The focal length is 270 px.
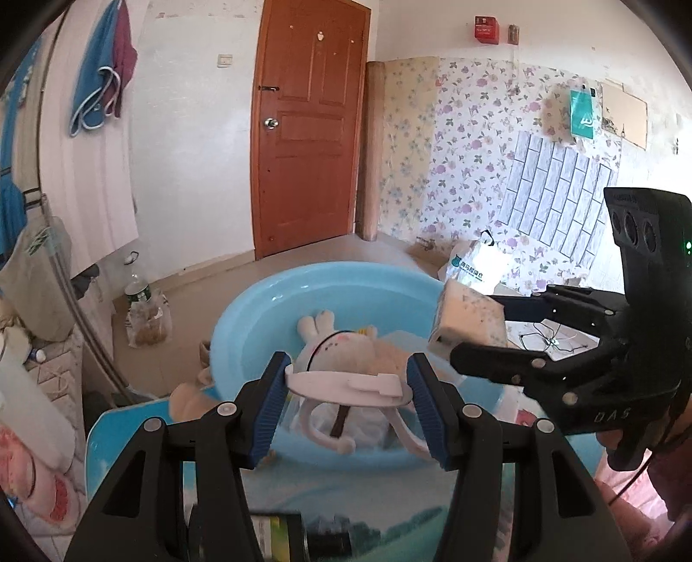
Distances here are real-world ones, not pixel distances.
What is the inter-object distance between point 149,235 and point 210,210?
358mm

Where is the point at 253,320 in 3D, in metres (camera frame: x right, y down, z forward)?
(-0.085, 0.027, 0.231)

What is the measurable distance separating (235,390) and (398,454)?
101mm

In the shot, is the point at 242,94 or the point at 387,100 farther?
the point at 387,100

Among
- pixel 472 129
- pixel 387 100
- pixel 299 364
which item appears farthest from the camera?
pixel 387 100

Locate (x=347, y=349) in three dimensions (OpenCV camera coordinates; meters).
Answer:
(0.000, 0.049, 0.219)

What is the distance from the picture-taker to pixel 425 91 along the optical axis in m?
1.234

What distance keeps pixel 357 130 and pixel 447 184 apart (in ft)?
2.387

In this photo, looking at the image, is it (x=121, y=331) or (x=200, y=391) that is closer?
(x=200, y=391)

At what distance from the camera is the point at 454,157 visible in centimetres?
132.3

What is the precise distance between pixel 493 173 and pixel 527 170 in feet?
0.664

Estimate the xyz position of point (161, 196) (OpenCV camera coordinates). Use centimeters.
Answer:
(-90.2, -46.0, 101.2)

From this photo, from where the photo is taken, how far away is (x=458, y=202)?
1422mm

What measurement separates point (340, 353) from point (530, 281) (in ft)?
4.794

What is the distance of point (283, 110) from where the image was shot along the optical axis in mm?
1212

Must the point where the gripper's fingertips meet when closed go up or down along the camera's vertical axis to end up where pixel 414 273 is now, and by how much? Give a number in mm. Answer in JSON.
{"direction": "up", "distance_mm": 55}

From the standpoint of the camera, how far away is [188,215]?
116.0 cm

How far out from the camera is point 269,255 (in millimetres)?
1629

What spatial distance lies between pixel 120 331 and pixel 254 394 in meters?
1.366

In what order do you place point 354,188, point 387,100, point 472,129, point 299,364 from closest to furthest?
point 299,364 < point 472,129 < point 387,100 < point 354,188

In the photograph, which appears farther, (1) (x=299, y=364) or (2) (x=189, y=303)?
(2) (x=189, y=303)

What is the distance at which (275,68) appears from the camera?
1.033 meters

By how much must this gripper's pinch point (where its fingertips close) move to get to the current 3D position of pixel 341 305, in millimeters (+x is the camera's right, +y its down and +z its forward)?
(-5, -18, 165)

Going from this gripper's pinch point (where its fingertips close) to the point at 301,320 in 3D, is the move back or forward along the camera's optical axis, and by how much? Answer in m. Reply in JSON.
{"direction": "forward", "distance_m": 0.144}

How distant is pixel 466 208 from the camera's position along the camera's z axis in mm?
1399

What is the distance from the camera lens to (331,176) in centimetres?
166.0

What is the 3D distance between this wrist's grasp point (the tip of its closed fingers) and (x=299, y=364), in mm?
117
